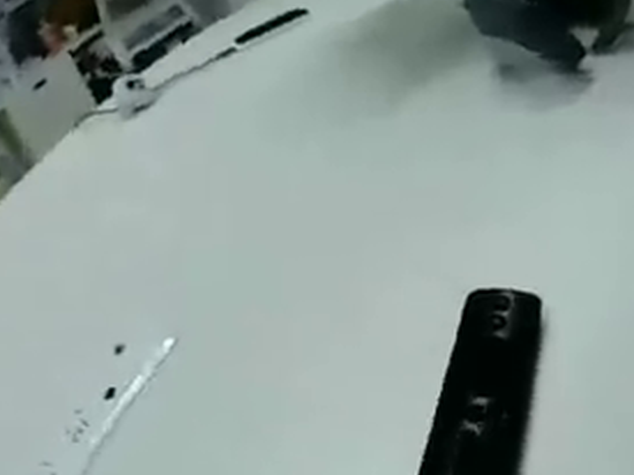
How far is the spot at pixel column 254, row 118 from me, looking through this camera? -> 47.8 centimeters.
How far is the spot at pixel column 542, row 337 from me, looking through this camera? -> 20.9 centimeters.
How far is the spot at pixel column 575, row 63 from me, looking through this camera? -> 34.2 centimeters.
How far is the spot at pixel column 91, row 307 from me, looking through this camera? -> 36.3 centimeters.
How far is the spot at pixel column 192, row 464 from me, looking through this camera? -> 23.1 centimeters.
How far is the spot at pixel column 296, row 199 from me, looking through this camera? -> 35.4 centimeters.
